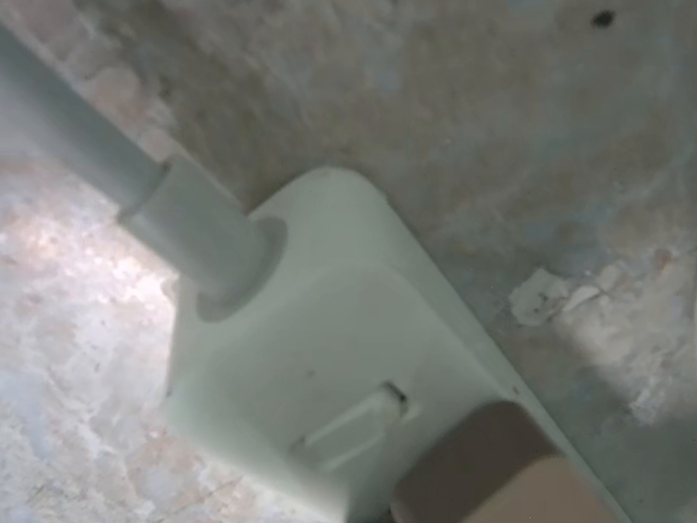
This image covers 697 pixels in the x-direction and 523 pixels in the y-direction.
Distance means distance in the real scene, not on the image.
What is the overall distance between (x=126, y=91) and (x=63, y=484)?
0.083 meters

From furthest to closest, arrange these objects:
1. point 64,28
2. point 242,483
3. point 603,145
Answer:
1. point 242,483
2. point 603,145
3. point 64,28

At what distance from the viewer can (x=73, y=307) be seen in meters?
0.088

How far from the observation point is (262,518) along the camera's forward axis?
0.130 m

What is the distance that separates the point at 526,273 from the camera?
0.101m

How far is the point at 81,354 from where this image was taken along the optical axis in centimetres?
9.4

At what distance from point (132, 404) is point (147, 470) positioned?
20 mm

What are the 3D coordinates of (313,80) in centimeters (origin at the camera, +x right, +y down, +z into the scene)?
(-0.5, -2.5, 7.4)

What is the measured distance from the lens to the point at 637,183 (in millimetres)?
93

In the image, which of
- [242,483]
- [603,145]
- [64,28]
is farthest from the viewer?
[242,483]

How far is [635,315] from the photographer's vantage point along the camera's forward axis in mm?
113

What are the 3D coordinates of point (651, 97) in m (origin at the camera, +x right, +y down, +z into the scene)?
(0.052, -0.026, 0.084)

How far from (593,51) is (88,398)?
10.7 centimetres

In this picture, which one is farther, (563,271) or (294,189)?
(563,271)

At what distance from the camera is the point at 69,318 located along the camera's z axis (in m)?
0.089

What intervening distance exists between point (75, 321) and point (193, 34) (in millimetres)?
51

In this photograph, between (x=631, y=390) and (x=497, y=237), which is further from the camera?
(x=631, y=390)

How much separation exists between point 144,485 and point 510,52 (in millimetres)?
112

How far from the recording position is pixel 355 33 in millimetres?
72

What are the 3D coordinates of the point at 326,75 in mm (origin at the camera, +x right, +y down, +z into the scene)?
(-3, -26, 74)

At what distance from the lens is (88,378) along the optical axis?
0.318 ft

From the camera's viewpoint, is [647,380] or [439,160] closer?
[439,160]

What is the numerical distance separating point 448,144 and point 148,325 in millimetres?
61
